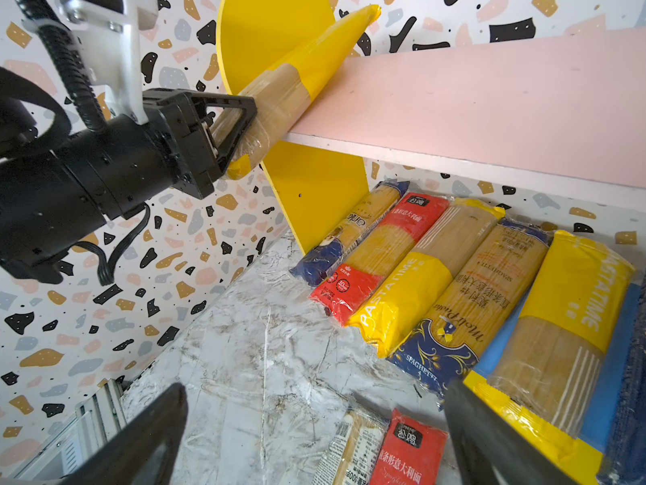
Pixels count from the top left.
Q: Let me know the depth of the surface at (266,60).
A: The surface at (266,60) sits about 34 cm away.
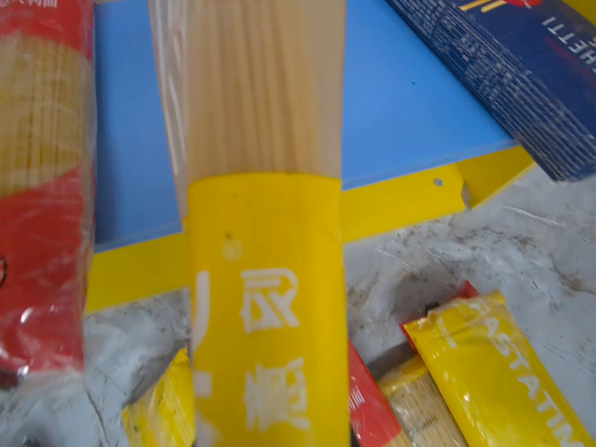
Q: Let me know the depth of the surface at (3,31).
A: The surface at (3,31) sits about 18 cm away.
